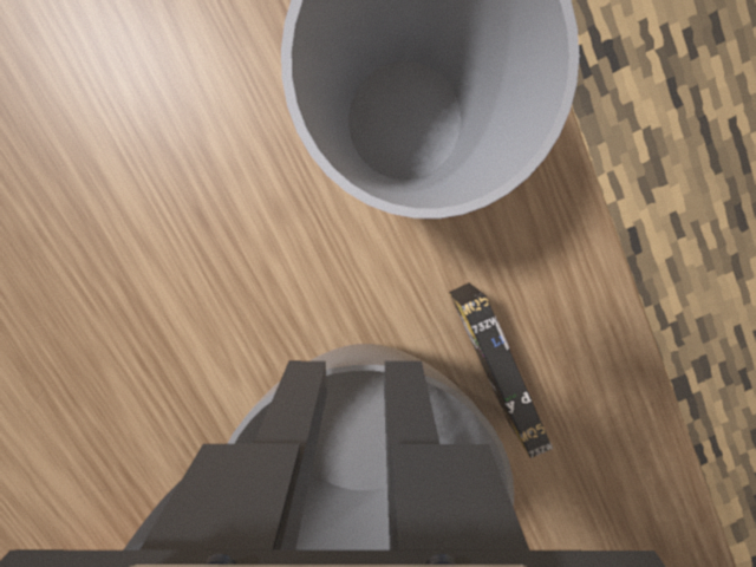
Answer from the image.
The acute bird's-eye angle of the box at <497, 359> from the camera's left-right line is 64 degrees.
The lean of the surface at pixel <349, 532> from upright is 15 degrees.
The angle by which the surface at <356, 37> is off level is 81 degrees.
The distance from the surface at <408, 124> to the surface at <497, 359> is 12 centimetres.
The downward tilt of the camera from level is 79 degrees.
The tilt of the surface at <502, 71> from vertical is 9 degrees.
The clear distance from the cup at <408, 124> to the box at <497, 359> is 5 centimetres.
